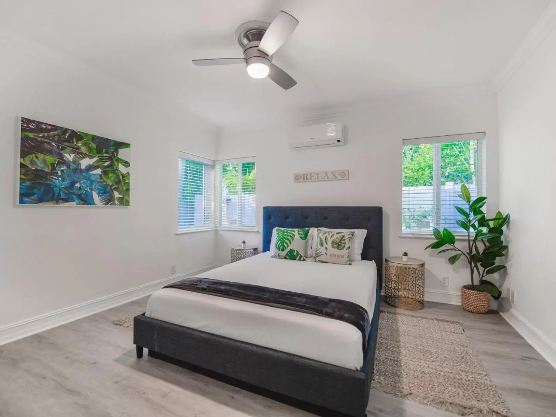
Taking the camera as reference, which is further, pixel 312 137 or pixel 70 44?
pixel 312 137

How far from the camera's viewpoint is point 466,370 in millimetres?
1874

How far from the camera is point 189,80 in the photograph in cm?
290

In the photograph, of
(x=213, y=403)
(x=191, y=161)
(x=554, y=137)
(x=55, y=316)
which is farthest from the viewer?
(x=191, y=161)

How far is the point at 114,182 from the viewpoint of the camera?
2.93 meters

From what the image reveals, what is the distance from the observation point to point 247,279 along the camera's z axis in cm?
224

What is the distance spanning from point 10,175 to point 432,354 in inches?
148

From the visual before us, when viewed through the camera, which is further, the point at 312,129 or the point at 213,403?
the point at 312,129

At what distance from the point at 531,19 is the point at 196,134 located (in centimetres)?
390

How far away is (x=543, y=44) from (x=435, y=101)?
1.16 meters

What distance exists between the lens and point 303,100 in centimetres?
350

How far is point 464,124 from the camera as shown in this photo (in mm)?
3165

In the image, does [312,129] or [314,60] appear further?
[312,129]

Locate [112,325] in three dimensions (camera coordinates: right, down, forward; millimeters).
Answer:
(-1613, 1134, 2487)

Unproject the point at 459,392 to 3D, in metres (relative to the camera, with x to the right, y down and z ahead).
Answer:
(1.13, 1.15, 1.65)

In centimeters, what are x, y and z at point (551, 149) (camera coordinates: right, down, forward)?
(211, -45, 206)

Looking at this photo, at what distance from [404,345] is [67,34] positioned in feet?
12.6

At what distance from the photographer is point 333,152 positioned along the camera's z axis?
3749 mm

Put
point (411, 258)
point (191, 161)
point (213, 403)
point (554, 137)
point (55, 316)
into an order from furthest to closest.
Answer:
point (191, 161), point (411, 258), point (55, 316), point (554, 137), point (213, 403)

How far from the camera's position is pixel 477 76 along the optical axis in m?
2.88

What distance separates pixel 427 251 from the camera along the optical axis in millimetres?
3304

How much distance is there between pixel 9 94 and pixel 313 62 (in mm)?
2689

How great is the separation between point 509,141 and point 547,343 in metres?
1.91
